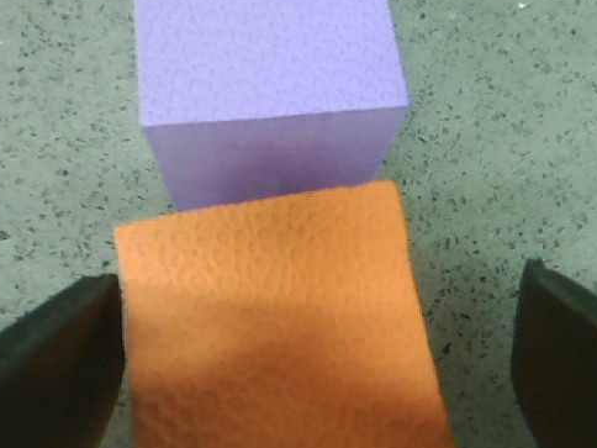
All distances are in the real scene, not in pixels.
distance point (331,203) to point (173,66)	5 cm
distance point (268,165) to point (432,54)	9 cm
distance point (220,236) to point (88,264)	7 cm
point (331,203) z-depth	13 cm
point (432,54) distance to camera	21 cm
